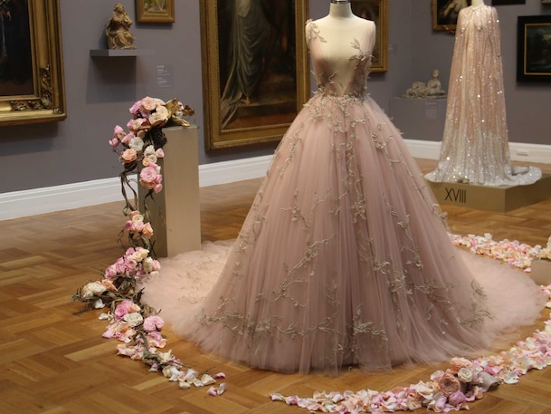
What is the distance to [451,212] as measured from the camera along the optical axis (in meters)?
8.33

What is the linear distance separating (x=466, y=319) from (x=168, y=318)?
75.5 inches

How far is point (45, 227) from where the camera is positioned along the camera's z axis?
8.03 meters

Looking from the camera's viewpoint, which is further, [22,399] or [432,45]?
[432,45]

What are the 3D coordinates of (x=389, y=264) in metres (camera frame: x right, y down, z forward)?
(0.64, 0.32, 4.37)

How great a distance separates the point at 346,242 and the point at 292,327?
1.81 ft

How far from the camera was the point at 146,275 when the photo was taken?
19.8ft

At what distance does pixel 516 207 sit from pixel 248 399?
529cm

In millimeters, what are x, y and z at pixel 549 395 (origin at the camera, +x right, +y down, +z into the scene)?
(1378, 947, 3888)

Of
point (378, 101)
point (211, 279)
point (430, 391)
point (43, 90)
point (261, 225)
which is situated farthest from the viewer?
point (378, 101)

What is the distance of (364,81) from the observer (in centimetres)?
475

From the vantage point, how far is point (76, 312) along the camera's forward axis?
5.46 m

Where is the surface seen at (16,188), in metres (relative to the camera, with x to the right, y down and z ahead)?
(-2.78, -0.20, 8.55)

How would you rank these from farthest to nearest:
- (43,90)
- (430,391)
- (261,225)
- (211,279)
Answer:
(43,90)
(211,279)
(261,225)
(430,391)

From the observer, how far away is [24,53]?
8365 mm

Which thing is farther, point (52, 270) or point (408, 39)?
point (408, 39)

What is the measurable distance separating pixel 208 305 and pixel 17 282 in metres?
2.09

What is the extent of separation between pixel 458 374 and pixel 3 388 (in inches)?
93.9

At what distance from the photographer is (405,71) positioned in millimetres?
13290

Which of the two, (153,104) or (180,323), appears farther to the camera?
(153,104)

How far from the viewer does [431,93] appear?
41.6 feet

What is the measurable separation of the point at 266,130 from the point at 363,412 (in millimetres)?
7472

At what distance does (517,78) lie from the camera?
11.9 meters
